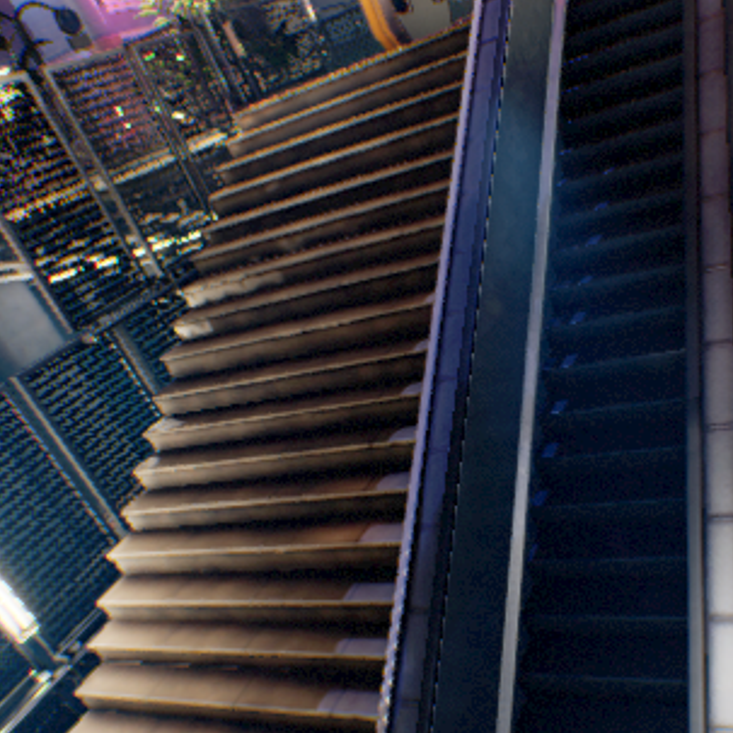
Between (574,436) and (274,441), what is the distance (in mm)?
2956

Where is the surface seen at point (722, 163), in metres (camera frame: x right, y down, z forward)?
(2.45, -1.40, 5.05)

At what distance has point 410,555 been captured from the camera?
5.21 metres

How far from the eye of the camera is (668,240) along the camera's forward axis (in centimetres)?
635

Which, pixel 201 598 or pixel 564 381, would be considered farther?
pixel 201 598

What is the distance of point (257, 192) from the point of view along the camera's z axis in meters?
9.57

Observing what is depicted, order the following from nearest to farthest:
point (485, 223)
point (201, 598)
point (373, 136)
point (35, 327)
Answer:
point (485, 223)
point (201, 598)
point (373, 136)
point (35, 327)

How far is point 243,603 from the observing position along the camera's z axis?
6.84 meters

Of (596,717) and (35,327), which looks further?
(35,327)

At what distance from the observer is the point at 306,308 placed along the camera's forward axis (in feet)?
26.8

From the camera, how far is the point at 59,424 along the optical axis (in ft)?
27.1

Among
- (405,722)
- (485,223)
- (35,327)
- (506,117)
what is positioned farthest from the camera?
(35,327)

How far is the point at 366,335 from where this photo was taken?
7495mm

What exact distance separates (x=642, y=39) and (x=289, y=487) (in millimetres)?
5408

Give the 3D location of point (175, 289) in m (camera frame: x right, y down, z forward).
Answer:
(-2.06, -0.85, 9.37)

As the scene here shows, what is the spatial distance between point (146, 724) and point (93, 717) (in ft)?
2.48

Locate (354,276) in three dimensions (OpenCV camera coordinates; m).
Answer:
(-0.06, -0.86, 7.80)

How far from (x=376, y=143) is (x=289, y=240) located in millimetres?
1398

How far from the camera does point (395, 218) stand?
798 cm

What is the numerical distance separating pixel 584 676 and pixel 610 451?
1679 mm

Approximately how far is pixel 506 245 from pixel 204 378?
12.7 ft

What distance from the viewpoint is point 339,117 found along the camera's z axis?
9.36 metres

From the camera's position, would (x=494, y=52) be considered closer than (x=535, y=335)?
No
